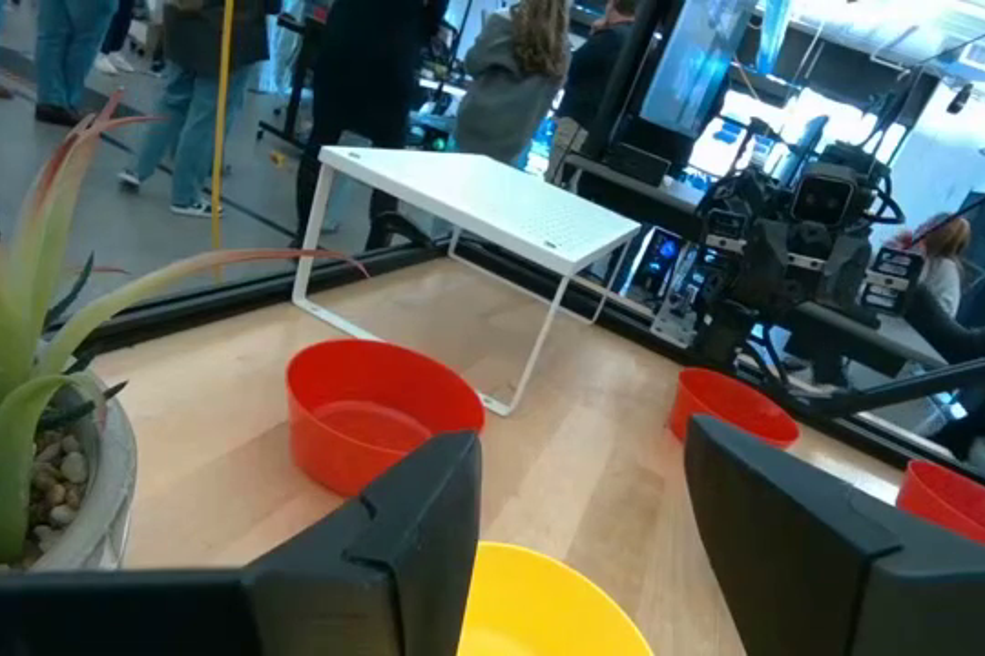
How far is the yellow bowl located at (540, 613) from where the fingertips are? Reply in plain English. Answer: From the end effector fingertips to the yellow bowl located at (540, 613) it is 7.4 inches.
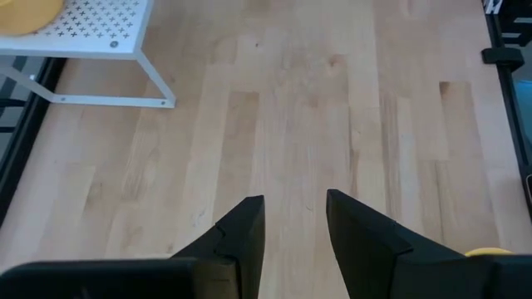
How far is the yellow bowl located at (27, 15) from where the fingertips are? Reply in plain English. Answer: From the end effector fingertips to the yellow bowl located at (27, 15) it is 14.4 inches.
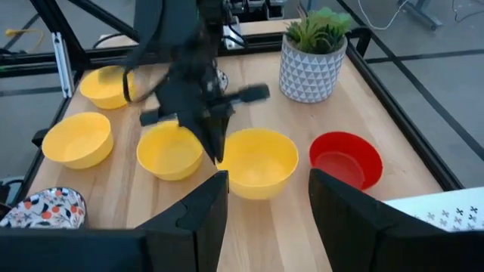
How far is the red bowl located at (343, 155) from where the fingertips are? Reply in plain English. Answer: From the end effector fingertips to the red bowl located at (343, 155) it is 15.5 inches.
